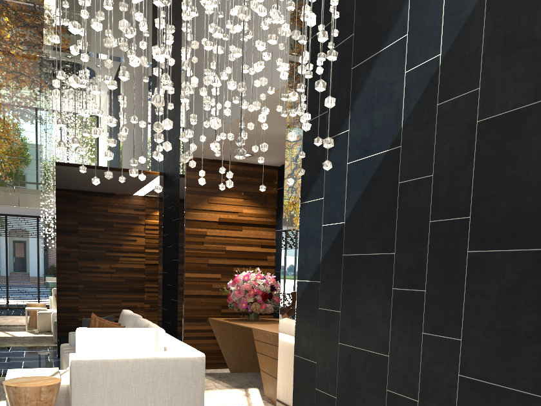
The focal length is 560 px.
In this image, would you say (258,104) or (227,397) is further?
(227,397)

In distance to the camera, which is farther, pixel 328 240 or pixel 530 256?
pixel 328 240

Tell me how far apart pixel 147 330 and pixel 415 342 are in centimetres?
245

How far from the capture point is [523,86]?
7.74 ft

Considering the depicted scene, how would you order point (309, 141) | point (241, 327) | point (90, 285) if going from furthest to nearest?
1. point (90, 285)
2. point (241, 327)
3. point (309, 141)

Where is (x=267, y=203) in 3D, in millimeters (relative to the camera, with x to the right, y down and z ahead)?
(-45, 14, 7875)

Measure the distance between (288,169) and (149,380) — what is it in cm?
195

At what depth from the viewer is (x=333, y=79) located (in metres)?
3.86

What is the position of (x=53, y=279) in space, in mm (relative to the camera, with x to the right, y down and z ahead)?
(-3122, 1080, 7967)

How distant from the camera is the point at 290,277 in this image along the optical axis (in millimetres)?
4219

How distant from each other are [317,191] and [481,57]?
155 centimetres

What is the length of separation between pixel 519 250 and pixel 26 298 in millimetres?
7223

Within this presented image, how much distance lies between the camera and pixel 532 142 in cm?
227

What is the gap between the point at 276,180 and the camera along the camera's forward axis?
7.95 metres

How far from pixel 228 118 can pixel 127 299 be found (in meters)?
6.42

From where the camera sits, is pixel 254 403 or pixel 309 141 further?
pixel 254 403

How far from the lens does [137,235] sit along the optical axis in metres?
11.4

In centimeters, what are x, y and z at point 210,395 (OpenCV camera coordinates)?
(-65, 203, 570)

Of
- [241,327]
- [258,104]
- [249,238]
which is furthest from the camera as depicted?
[249,238]

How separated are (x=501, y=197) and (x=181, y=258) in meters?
5.59

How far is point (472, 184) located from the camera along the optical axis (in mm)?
2544

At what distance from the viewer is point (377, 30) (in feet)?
11.2

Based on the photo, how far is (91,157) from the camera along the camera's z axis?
27.5ft
